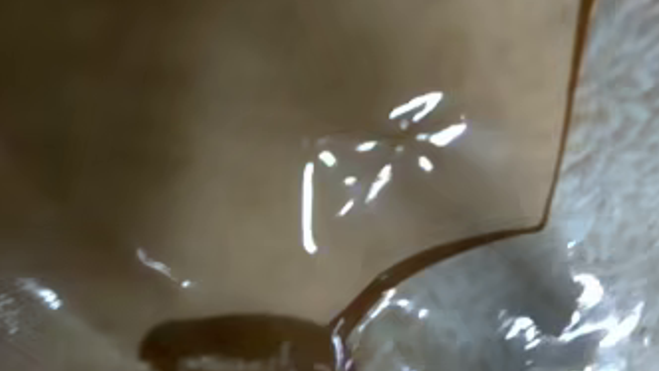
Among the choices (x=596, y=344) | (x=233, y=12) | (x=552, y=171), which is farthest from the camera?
(x=596, y=344)

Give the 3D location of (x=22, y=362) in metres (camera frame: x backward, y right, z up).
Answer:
(-0.066, -0.029, -0.017)

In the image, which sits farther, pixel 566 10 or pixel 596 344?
pixel 596 344

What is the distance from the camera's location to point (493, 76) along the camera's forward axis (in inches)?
2.50

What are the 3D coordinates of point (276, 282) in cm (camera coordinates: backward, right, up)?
(-6.8, -0.5, -1.0)

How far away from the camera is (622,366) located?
0.333 feet

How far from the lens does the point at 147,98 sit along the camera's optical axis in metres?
0.054

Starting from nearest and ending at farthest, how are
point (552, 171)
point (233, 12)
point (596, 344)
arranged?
point (233, 12), point (552, 171), point (596, 344)

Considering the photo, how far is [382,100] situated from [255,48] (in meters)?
0.013

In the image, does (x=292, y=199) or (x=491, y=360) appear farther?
(x=491, y=360)

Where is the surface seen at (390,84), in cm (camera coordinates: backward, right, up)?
(-6.0, 0.6, 0.9)

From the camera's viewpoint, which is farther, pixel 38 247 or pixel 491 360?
pixel 491 360

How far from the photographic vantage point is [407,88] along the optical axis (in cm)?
6.1

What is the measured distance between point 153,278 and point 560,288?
2.09 inches

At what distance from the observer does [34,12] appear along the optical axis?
4.9 cm

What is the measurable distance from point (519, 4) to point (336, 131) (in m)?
0.021

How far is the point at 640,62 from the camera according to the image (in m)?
0.070

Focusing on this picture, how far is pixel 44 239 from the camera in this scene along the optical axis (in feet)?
0.194

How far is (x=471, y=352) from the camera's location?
0.086 meters

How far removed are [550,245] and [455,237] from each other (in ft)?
0.052

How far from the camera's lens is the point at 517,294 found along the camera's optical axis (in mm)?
82
